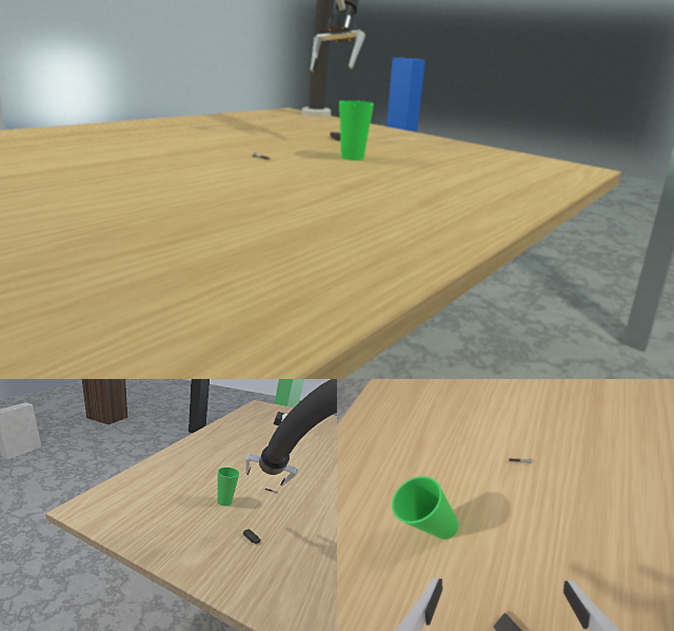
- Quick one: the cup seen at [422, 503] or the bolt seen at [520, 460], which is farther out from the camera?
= bolt
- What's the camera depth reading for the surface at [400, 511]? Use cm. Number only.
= 24.9
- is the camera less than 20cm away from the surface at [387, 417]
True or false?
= false
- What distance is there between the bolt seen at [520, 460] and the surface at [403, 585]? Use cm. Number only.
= 30.2
